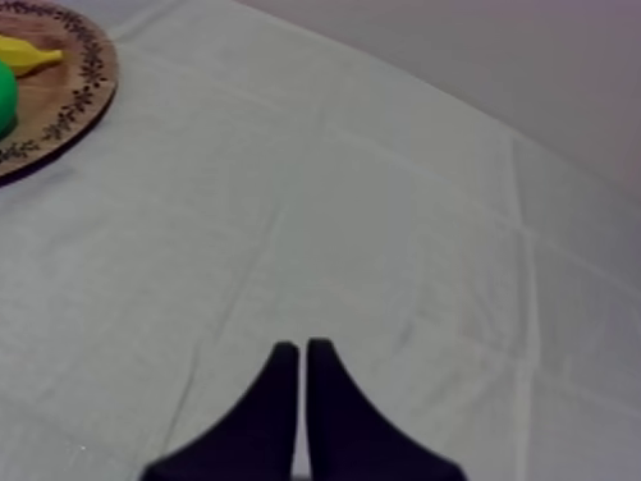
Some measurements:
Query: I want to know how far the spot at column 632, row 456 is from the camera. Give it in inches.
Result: It's 11 in away.
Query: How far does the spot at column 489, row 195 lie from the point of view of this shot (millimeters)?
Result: About 473 mm.
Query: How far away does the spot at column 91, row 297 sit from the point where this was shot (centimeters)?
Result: About 29 cm from the camera.
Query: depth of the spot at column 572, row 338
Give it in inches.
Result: The spot at column 572, row 338 sits about 14 in away.
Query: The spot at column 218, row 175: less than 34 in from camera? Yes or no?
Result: Yes.
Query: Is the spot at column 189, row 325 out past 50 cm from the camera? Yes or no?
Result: No.
